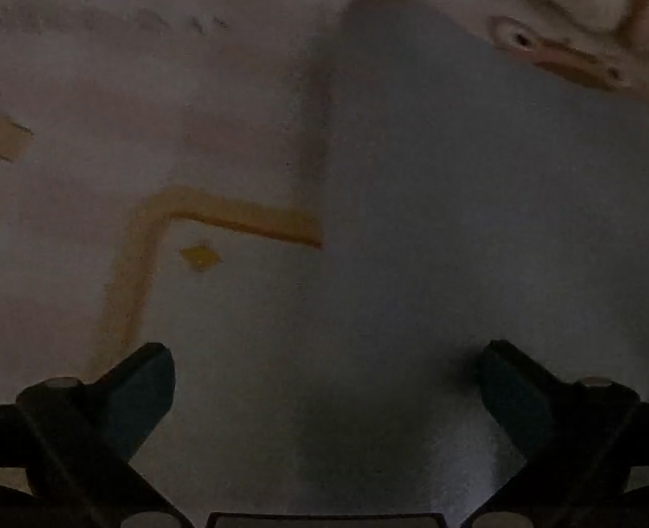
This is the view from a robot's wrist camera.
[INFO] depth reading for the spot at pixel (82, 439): 8.3 cm
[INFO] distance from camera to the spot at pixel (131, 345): 18.8 cm
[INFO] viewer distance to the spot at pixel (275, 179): 24.1 cm
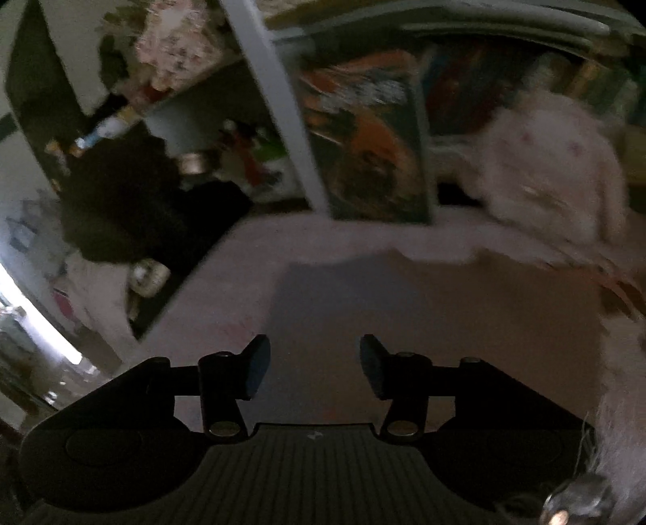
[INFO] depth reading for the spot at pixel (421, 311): 27.9 cm
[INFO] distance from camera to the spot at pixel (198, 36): 35.3 cm
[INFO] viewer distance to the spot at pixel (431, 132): 40.5 cm
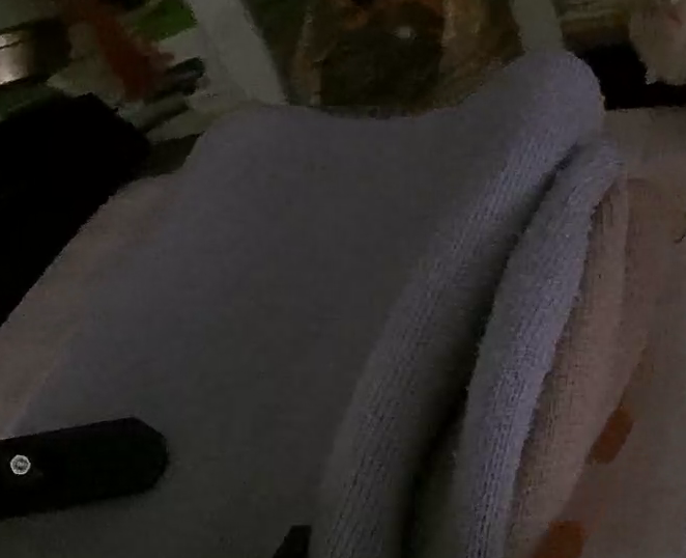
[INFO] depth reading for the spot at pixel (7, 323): 52.6 cm
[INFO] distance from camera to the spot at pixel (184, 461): 17.1 cm
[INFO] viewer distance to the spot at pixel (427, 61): 38.3 cm
